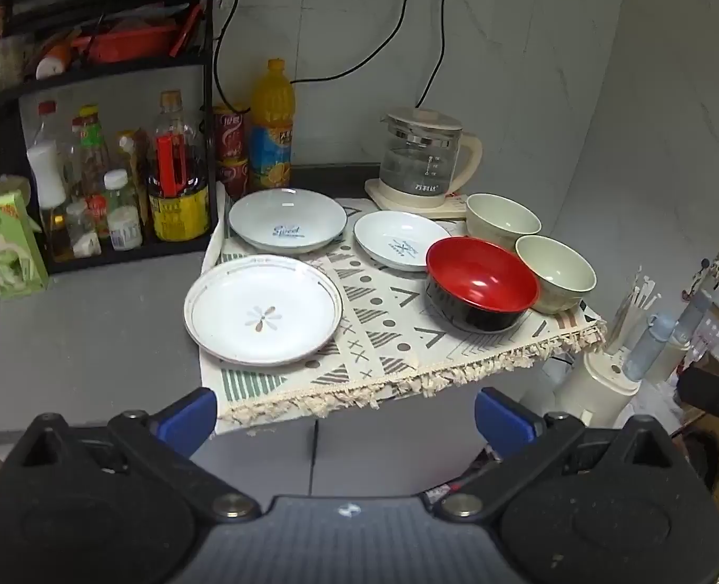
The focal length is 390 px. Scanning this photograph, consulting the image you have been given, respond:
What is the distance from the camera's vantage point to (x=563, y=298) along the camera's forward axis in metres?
0.54

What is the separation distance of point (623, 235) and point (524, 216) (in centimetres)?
57.7

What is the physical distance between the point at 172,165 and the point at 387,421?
1.625ft

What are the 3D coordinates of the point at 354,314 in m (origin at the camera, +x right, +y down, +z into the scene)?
(-0.006, 0.029, 0.521)

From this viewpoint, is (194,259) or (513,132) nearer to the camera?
(194,259)

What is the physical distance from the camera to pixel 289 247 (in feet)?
1.87

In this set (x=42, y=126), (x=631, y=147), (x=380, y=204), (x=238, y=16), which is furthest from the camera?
(x=631, y=147)

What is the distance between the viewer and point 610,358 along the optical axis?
0.88 meters

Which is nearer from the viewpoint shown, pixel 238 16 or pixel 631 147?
pixel 238 16

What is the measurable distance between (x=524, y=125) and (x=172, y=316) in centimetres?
96.7

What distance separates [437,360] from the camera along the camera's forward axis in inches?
18.95

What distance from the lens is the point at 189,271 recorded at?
0.55m

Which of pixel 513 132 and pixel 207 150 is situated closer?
pixel 207 150

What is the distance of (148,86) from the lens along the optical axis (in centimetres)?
54.7

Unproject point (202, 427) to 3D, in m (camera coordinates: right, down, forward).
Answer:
(-0.051, 0.044, 0.116)

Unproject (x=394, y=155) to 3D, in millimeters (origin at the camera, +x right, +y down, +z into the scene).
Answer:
(65, -254, 698)

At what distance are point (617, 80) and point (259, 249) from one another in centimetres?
114.8

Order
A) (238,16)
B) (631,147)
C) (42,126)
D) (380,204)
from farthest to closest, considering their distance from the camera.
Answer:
1. (631,147)
2. (380,204)
3. (238,16)
4. (42,126)

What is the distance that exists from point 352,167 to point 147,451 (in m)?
0.81

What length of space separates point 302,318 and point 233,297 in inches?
3.85

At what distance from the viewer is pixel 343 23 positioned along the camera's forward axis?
24.42 inches

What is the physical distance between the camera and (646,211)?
3.001ft

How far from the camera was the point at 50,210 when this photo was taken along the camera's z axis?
1.506 feet
